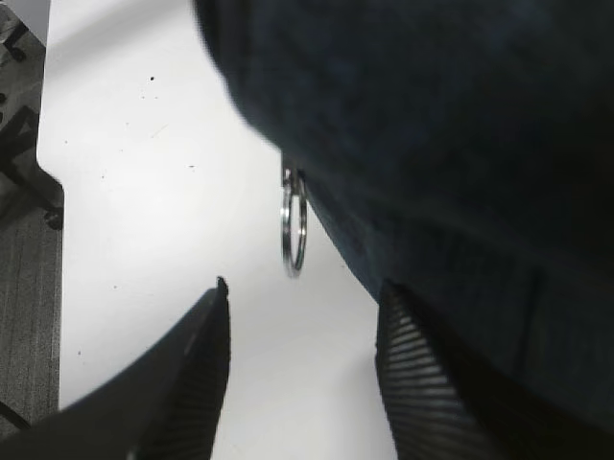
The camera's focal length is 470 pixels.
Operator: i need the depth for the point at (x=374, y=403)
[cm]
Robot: Somewhere near 16.7cm.
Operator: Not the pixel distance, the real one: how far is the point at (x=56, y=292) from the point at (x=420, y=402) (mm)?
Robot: Just about 1617mm.
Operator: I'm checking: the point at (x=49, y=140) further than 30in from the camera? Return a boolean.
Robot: false
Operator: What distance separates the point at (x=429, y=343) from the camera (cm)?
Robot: Roughly 8.7cm from the viewpoint.
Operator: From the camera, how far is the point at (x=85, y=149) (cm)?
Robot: Approximately 33.2cm.
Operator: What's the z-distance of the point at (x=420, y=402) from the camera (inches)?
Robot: The depth is 3.4in.
